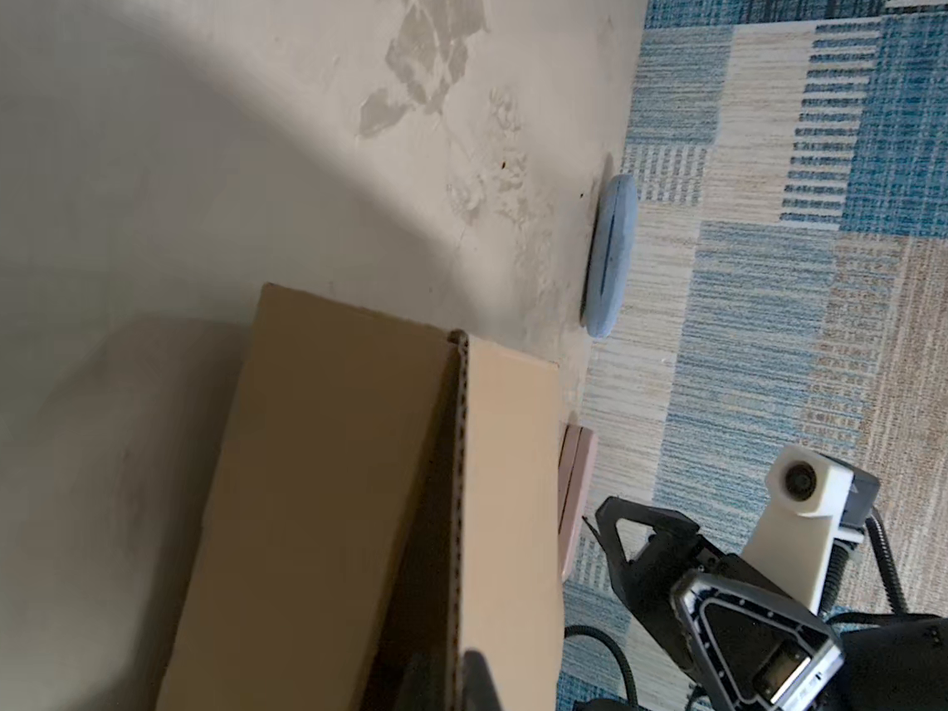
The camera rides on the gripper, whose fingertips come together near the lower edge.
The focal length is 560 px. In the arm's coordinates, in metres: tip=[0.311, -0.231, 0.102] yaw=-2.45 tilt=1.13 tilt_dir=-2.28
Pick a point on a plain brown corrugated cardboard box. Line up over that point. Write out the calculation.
Plain brown corrugated cardboard box: at (382, 499)
Spot straight below the gripper: (93, 545)
Offset right in the image ~ 0.018 m
Offset up in the image ~ 0.019 m
Image right, in the arm's axes = (cos(yaw), sin(yaw)) = (cos(-2.45), sin(-2.45)) = (-0.770, -0.638)
Image up, in the arm's axes = (-sin(yaw), cos(yaw)) = (0.638, -0.770)
Move = offset right * image right + offset up * image up = 0.018 * (-0.770, -0.638) + 0.019 * (0.638, -0.770) = (-0.002, -0.026) m
Target = tip + move = (0.311, -0.231) + (-0.002, -0.026) = (0.309, -0.257) m
Distance to move = sqrt((-0.002)**2 + (-0.026)**2) = 0.026 m
Lined up to begin with (within 0.02 m)? 0.026 >= 0.02, so no
